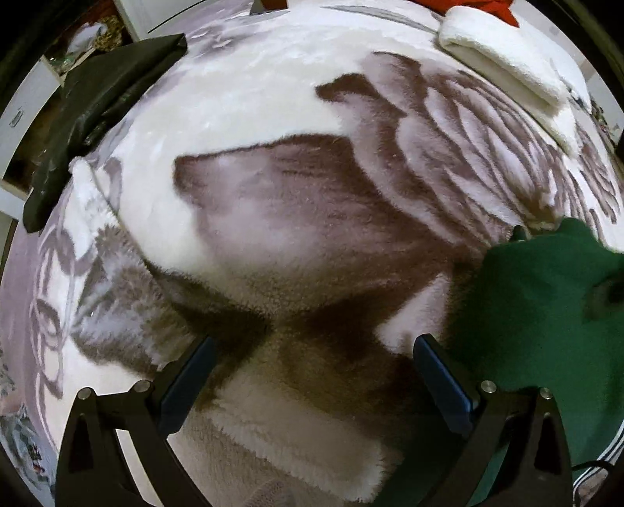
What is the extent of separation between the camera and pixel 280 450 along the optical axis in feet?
0.347

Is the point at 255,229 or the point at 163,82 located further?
the point at 163,82

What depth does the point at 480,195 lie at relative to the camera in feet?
0.474

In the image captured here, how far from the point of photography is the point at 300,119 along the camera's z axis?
15.3 centimetres

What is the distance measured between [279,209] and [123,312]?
0.129 metres

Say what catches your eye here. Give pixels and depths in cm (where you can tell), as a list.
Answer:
- green garment [538,319]
- folded white towel [503,58]
- dark flat cloth [97,116]
- fleecy blanket [272,242]: 13.1 cm

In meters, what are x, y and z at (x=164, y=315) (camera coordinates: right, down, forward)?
(-0.089, 0.032, 0.121)

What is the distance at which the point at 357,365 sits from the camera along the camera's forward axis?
0.382ft

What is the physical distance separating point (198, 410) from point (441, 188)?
210 millimetres

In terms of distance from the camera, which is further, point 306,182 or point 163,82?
point 163,82

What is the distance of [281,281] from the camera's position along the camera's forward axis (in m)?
0.126

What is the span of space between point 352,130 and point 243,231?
0.104m

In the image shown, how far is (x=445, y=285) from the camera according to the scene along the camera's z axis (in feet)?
0.417

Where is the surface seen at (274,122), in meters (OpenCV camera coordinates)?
(-0.029, -0.102, 0.153)

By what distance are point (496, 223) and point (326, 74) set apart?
193 millimetres

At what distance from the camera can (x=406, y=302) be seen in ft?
0.407

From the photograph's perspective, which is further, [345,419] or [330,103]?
[330,103]

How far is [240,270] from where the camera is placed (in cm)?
12.7
